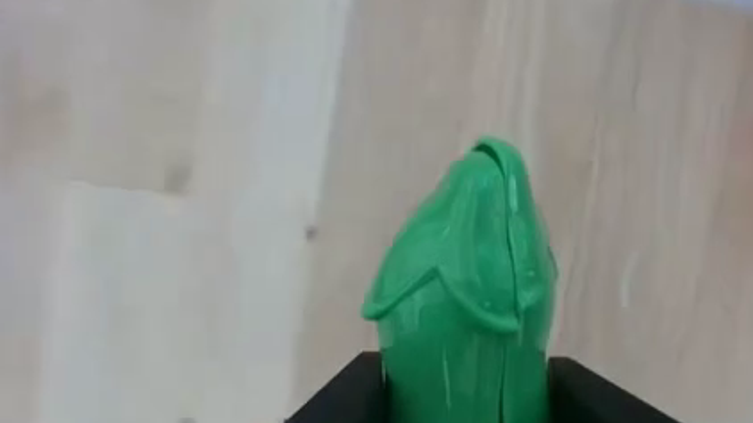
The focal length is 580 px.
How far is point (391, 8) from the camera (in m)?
0.203
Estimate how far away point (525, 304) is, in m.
0.089
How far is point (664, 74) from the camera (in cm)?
20.4
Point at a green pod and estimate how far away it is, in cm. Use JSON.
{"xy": [463, 347], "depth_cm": 8.8}
